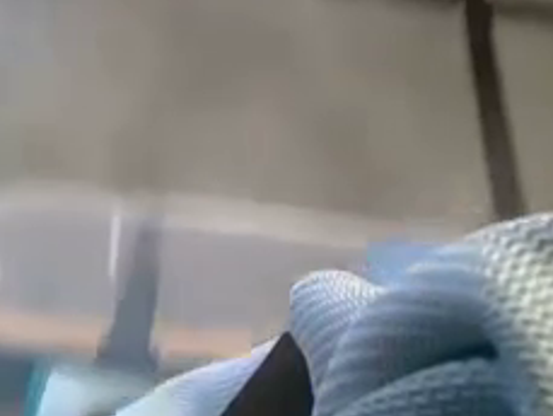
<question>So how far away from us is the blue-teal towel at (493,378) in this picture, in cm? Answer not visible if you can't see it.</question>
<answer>6.2 centimeters</answer>
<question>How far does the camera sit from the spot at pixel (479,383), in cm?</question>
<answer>6.2 centimeters</answer>
